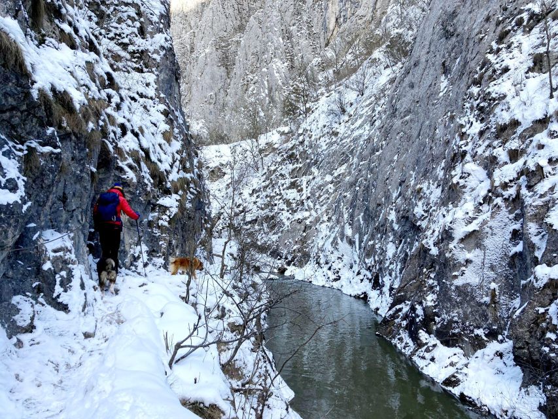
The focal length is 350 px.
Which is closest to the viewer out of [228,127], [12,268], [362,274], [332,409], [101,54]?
[12,268]

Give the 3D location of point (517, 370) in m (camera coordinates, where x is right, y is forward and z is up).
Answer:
(4.41, 6.43, -2.98)

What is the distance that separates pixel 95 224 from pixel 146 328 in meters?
2.37

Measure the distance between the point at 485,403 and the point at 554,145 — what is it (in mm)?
5151

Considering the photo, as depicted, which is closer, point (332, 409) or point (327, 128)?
point (332, 409)

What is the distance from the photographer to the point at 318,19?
4500 centimetres

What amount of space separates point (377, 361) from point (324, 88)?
98.9 feet

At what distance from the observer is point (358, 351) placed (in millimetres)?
9680

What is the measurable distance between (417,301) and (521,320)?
3519 millimetres

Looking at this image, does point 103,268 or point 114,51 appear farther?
point 114,51

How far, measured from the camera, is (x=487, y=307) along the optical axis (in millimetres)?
7594

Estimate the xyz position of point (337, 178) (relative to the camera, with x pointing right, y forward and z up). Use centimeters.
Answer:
(386, 2278, 204)

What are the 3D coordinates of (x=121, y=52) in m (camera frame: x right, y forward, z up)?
(-5.24, 11.56, 5.21)

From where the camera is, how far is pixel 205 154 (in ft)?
135

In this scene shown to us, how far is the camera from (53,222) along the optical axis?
4.70 meters

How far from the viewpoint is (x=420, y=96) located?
1538cm

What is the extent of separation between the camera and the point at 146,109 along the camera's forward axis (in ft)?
35.1

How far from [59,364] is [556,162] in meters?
8.68

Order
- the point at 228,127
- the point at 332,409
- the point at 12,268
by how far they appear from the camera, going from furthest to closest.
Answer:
the point at 228,127, the point at 332,409, the point at 12,268

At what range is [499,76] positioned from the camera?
9.91 meters

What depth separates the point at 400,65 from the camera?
22609 mm

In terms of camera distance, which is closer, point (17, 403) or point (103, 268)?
point (17, 403)

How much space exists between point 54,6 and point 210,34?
57536 millimetres
